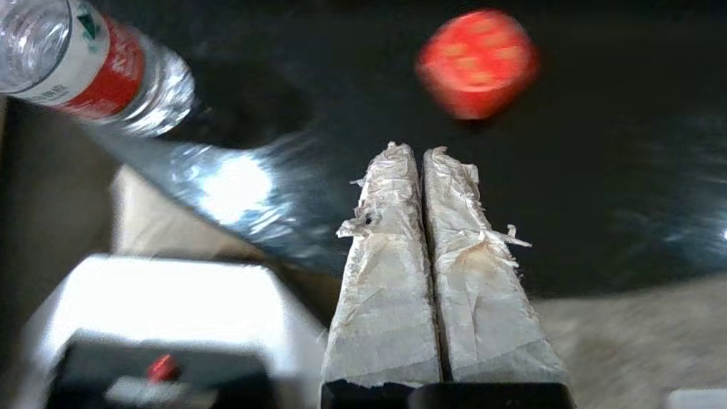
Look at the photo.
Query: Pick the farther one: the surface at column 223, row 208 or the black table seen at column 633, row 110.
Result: surface at column 223, row 208
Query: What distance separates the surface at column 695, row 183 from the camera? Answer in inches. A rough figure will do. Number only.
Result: 11
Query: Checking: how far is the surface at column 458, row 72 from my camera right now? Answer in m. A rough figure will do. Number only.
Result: 0.27
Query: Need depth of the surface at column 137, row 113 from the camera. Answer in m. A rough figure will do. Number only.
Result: 0.31
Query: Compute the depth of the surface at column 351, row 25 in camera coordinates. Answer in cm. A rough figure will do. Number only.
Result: 34
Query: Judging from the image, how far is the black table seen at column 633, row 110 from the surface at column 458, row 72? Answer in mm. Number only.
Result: 125
